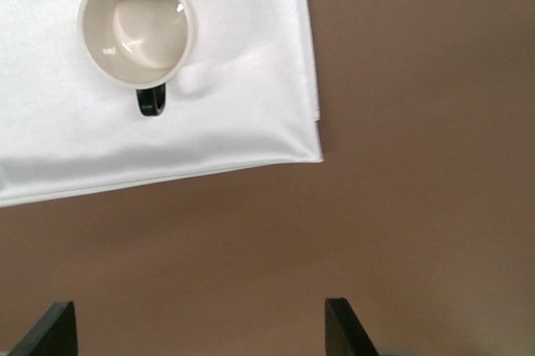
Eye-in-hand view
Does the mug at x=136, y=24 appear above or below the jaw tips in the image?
above
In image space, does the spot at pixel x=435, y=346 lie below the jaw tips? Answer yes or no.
yes
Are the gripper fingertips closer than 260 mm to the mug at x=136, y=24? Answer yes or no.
no
